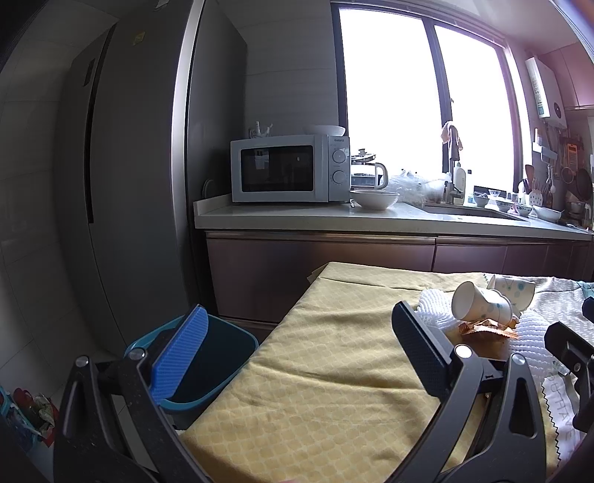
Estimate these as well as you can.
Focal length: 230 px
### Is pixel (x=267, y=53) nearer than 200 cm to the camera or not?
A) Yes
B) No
A) Yes

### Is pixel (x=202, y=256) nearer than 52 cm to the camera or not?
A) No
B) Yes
A) No

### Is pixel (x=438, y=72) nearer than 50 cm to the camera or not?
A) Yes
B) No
B) No

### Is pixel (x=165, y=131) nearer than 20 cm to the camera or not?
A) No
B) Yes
A) No

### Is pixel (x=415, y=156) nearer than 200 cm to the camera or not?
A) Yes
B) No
A) Yes

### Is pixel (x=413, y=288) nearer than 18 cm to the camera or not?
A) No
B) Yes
A) No

